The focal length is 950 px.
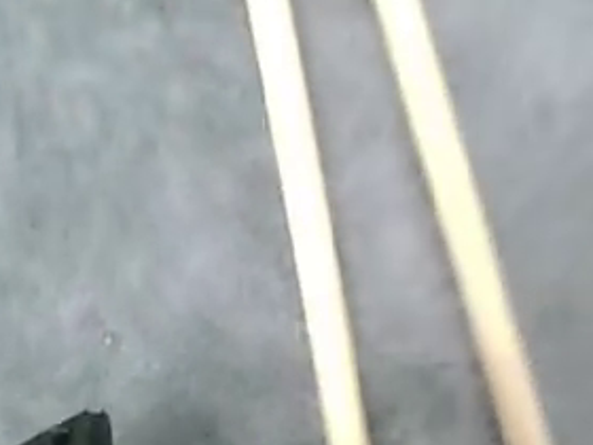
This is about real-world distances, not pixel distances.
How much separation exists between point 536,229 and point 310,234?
0.03 metres

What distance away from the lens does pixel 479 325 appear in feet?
0.47

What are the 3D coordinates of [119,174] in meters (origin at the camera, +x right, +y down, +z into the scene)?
(-0.024, -0.007, 0.131)

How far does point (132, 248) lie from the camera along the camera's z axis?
0.13 m

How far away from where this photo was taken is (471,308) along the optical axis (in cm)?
14.3

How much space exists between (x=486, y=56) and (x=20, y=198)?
0.07m

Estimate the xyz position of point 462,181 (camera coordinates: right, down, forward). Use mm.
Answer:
(23, -6, 140)

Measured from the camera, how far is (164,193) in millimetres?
132

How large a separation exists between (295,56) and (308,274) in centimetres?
3.0

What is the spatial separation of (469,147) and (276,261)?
0.105 feet

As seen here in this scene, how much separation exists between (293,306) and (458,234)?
0.03 metres

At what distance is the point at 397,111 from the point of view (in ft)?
0.46

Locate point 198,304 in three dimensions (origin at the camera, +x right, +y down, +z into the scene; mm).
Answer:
(-14, 12, 134)

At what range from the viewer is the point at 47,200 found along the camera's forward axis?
12.9 cm

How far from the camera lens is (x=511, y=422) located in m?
0.15

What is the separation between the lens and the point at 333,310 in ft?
0.45

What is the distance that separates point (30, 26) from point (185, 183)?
2.9cm

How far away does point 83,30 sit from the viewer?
12.8 cm
